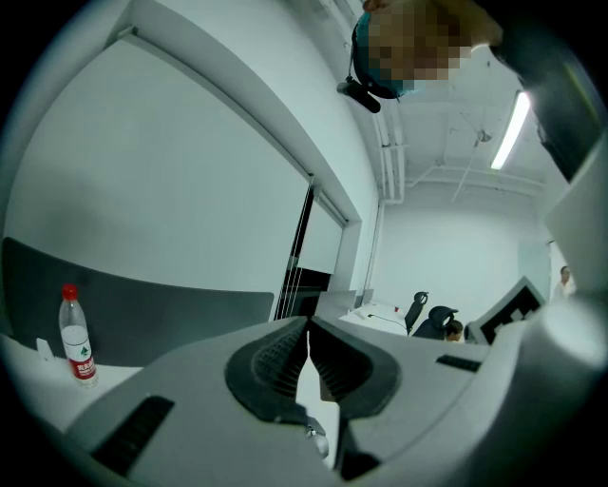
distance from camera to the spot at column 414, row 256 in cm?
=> 217.1 cm
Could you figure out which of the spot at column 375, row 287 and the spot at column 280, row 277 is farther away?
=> The spot at column 375, row 287
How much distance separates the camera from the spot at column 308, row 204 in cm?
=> 107.6 cm
